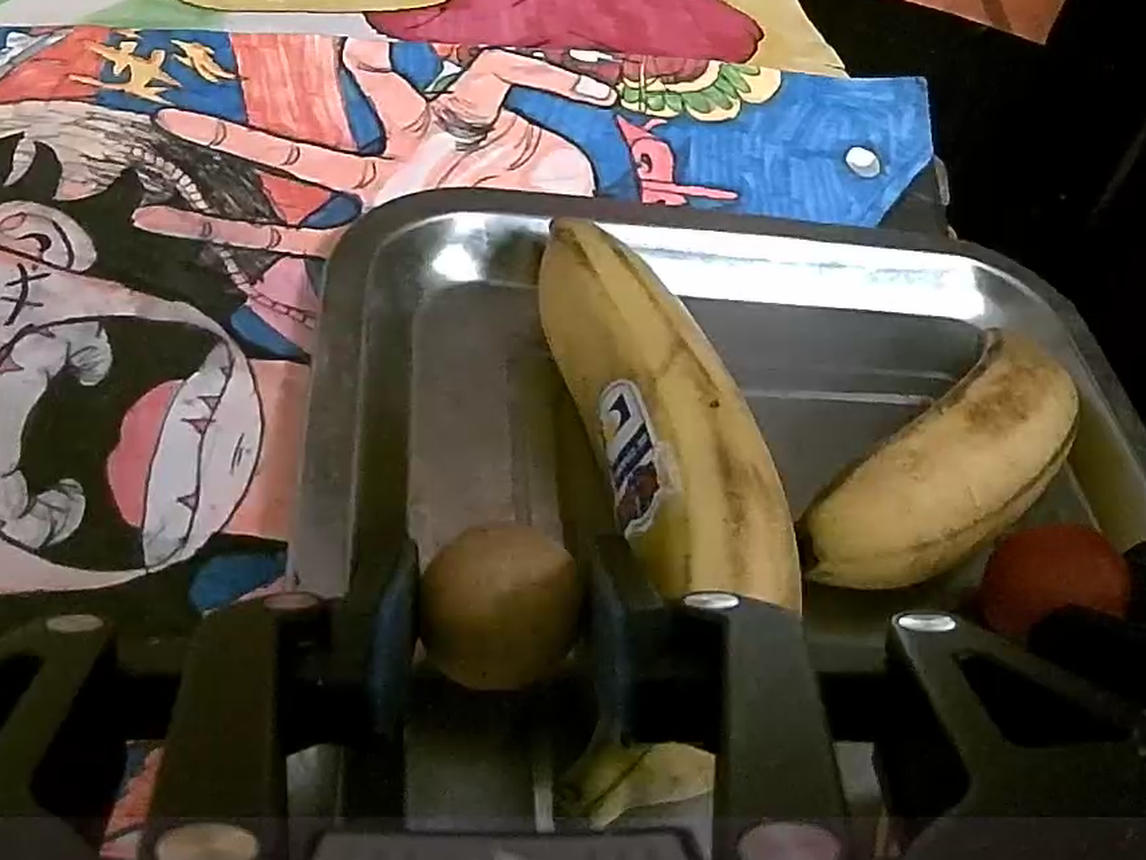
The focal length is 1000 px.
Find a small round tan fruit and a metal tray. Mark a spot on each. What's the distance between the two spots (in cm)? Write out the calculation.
Small round tan fruit: pixel (500, 586), depth ~ 13.3 cm
Metal tray: pixel (439, 410), depth ~ 20.7 cm
Difference in the image plane ~ 2.1 cm
Depth difference = 20.7 - 13.3 = 7.4 cm
Total distance = sqrt(difference in the image plane**2 + depth difference**2) = sqrt(2.1**2 + 7.4**2) = 7.7 cm
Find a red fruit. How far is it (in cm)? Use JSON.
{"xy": [1050, 567], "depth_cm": 16.9}
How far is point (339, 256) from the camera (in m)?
0.226
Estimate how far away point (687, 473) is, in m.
0.166
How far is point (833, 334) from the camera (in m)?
0.247
